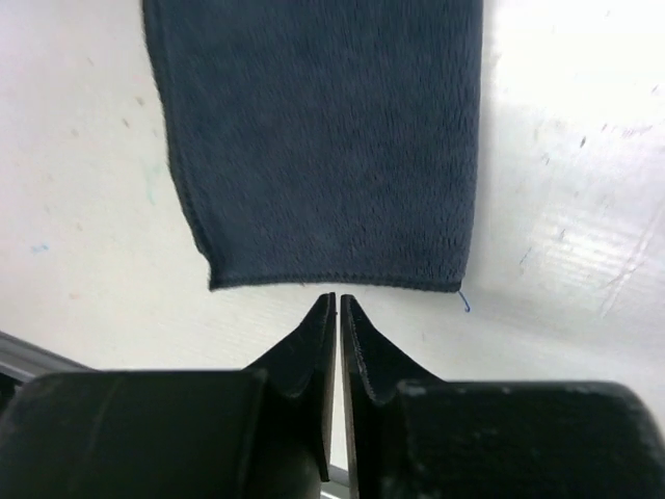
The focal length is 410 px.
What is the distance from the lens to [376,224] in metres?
0.184

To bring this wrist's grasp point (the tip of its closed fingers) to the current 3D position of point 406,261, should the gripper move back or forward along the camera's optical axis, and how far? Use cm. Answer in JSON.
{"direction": "forward", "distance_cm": 3.7}

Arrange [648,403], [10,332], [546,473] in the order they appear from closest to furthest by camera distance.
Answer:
[546,473] → [648,403] → [10,332]

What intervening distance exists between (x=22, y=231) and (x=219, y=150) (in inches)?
6.46

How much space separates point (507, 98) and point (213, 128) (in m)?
0.130

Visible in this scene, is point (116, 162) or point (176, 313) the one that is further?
point (176, 313)

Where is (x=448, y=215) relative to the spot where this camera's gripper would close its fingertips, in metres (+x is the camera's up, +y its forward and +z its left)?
(0.035, 0.024, -0.047)

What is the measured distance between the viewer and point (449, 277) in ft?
0.598

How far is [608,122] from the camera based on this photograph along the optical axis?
148 mm

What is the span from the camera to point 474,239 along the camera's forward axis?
0.176 meters

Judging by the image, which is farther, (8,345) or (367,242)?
(8,345)

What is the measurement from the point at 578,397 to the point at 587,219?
0.499ft

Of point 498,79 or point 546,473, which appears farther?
point 498,79

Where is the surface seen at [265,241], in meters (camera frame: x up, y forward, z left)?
(0.007, 0.205, 0.038)

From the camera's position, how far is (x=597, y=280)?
16.7 cm

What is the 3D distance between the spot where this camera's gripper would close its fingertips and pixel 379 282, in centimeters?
4.8

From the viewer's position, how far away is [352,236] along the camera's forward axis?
18.9 cm

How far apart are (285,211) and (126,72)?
0.106 m

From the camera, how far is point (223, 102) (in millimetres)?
187

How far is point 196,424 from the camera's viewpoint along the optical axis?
32 millimetres

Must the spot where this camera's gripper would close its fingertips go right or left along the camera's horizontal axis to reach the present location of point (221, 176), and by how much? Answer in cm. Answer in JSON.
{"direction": "left", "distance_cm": 5.7}

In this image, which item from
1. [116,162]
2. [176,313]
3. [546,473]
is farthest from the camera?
[176,313]

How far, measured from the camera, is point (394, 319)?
7.90 inches

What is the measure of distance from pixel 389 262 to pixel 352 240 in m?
0.020

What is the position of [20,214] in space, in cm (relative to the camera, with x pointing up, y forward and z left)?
(2.6, 25.5, 20.2)

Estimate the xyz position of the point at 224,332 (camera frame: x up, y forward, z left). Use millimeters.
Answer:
(-44, 236, 67)
